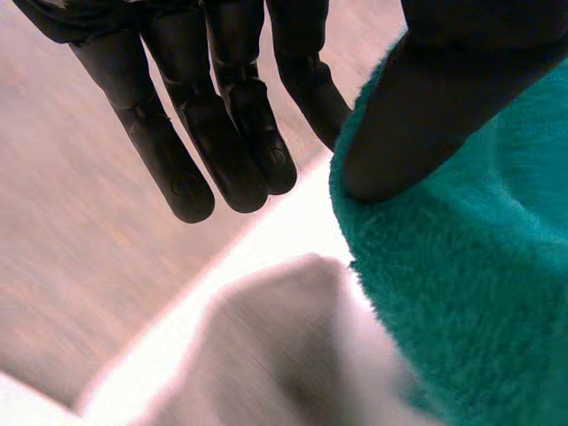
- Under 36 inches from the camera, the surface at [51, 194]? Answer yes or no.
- Yes
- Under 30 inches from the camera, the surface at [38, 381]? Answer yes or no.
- Yes
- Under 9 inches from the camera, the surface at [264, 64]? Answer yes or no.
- No
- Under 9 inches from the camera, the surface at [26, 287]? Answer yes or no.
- No
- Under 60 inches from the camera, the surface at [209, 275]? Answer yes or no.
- Yes
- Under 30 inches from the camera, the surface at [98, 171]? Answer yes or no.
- Yes
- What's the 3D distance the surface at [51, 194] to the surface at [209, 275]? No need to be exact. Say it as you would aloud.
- Eleven inches
